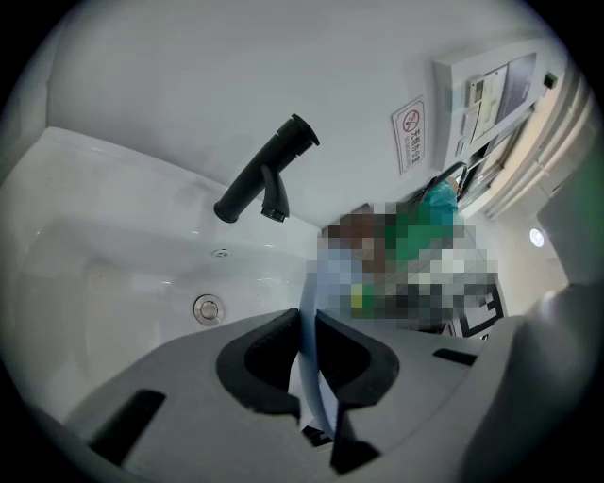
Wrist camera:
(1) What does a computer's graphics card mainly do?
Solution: A graphics card mainly processes and renders the images shown on a screen.
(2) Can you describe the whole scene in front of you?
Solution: A white basin with a round metal drain sits on the left, with a black faucet mounted above it. The dark jaws of your gripper are at the bottom, holding something thin and pale. On the right there is a pixelated area, a small sign with red and black markings on the pale wall, and a light-coloured panel.
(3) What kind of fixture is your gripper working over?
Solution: Your gripper is over a white sink basin with a drain.
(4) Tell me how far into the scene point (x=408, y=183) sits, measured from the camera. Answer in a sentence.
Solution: The camera sees point (x=408, y=183) at a depth of 0.477 m.
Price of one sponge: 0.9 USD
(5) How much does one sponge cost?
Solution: One sponge costs 0.9 USD.
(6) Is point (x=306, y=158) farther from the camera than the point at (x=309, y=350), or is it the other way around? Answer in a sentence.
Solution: Between point (x=306, y=158) and the point at (x=309, y=350), the greater distance from the camera belongs to point (x=306, y=158).
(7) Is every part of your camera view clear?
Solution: No, one area is heavily pixelated.
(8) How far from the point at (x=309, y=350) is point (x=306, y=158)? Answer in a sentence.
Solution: From point (x=306, y=158) to the point at (x=309, y=350) it is 0.328 m.
